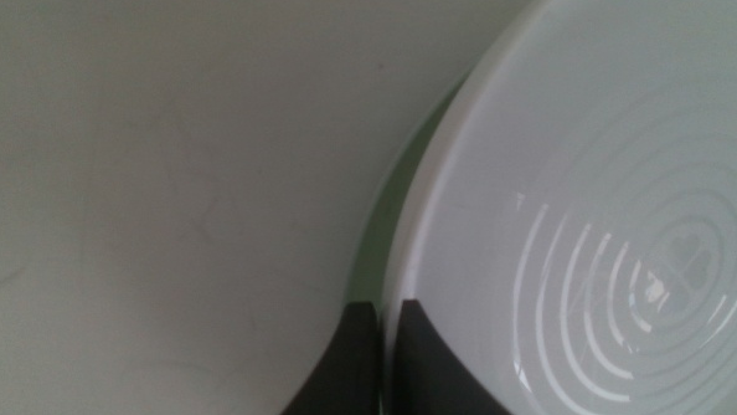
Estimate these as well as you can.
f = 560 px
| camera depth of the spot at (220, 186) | 13.6 cm. |
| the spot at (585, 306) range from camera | 13.3 cm. |
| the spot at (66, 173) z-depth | 12.6 cm. |
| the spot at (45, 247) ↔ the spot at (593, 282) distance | 12.6 cm. |
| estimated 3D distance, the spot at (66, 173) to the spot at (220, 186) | 3.3 cm. |
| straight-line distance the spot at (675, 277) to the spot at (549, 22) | 7.3 cm. |
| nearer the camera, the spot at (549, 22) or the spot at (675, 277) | The spot at (549, 22). |
